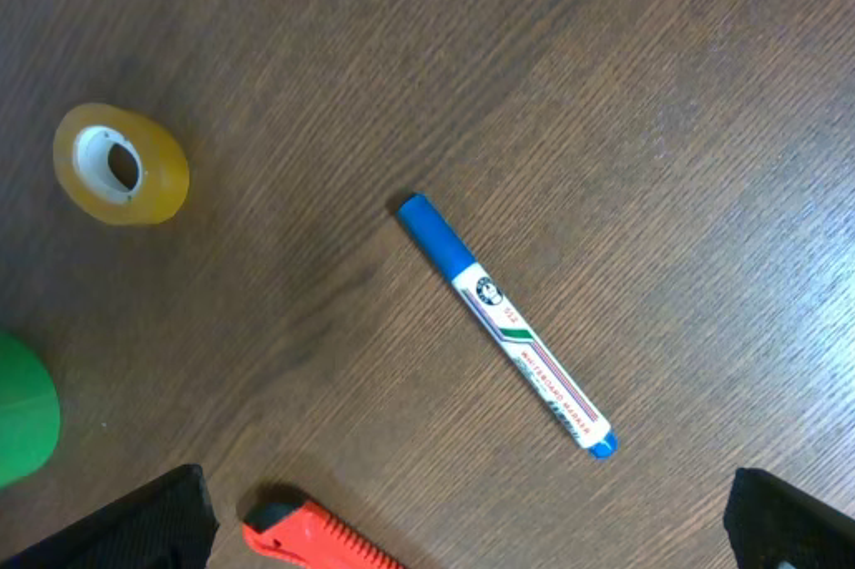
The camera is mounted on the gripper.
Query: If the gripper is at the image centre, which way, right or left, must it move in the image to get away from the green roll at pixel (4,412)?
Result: right
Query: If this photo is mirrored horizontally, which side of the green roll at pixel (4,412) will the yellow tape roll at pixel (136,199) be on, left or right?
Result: left
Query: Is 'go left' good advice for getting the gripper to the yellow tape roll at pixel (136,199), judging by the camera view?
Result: yes
